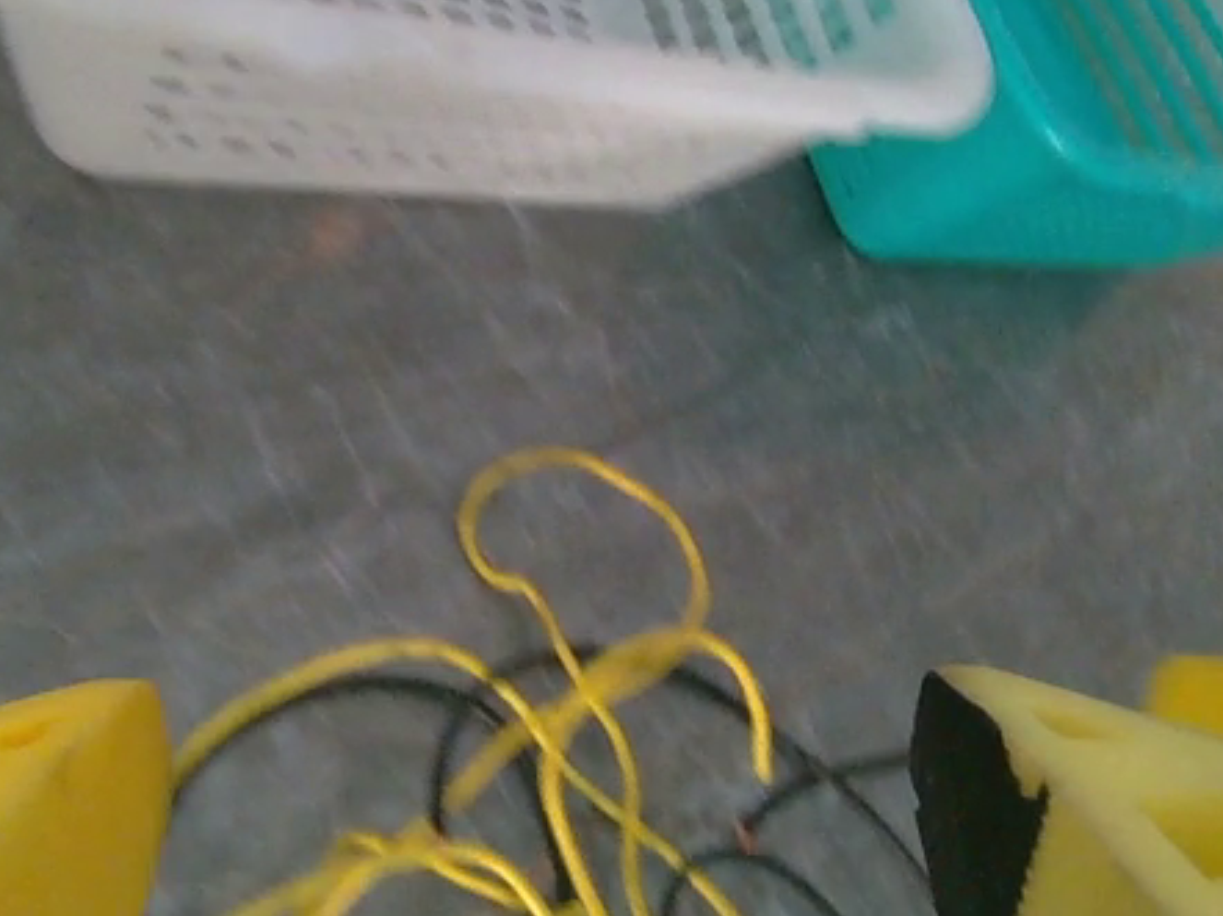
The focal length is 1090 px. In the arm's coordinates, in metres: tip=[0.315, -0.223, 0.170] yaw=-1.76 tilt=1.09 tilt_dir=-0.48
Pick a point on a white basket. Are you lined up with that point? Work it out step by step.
White basket: pixel (762, 6)
Where the gripper would land if it went straight down: (159, 885)
Error right in the image ≈ 0.130 m
Error up in the image ≈ 0.247 m
Image right, in the arm's axes = (cos(yaw), sin(yaw)) = (cos(-1.76), sin(-1.76)) = (-0.188, -0.982)
Image up, in the arm's axes = (-sin(yaw), cos(yaw)) = (0.982, -0.188)
Move = error right × image right + error up × image up = 0.130 × (-0.188, -0.982) + 0.247 × (0.982, -0.188) = (0.218, -0.174) m
New position = tip + move = (0.315, -0.223) + (0.218, -0.174) = (0.533, -0.397) m
Distance to move = √(0.218² + (-0.174)²) = 0.279 m
Lined up (within 0.02 m)? 0.279 ≥ 0.02, so no
